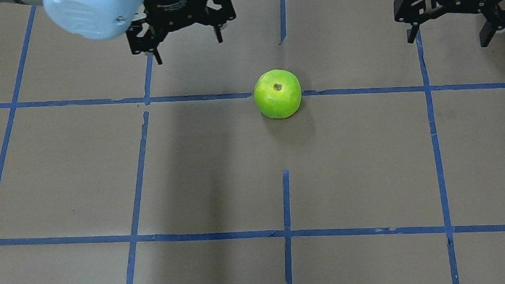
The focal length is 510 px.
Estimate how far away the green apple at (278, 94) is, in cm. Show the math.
Endpoints: (253, 94), (302, 94)
Real size ≈ 7.9 cm
Size in the image = 302 - 253 = 49 px
Depth = focal length * real size / size in the image = 510 * 7.9 / 49 = 82.2 cm
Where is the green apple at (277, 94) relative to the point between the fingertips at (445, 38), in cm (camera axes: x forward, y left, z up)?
16.7, 21.4, -6.9
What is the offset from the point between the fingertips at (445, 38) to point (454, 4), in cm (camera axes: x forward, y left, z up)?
-8.5, 1.9, 2.6
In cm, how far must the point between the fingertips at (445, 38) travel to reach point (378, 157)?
25.3
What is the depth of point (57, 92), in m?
0.909
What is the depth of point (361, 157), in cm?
82.8
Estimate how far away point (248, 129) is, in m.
0.858
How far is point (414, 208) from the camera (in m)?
0.790
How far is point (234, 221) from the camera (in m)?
0.797
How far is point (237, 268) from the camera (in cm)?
76.9
